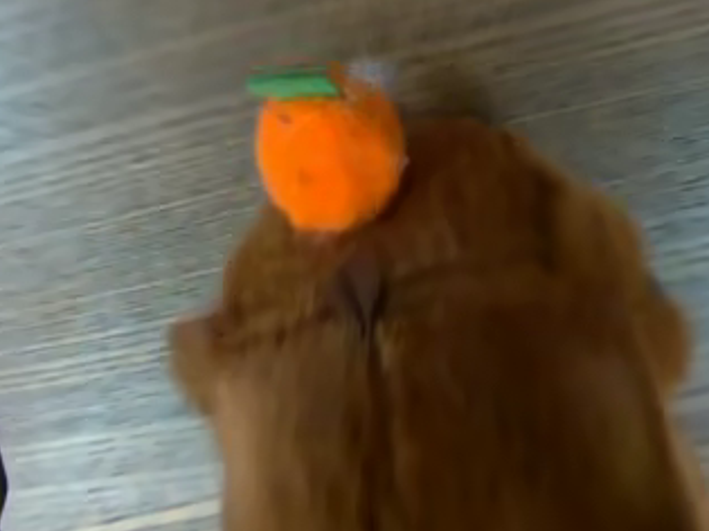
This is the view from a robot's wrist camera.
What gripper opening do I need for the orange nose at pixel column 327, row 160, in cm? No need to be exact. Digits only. 2
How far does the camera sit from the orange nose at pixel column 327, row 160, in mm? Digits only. 95
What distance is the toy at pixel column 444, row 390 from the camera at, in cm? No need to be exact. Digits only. 9
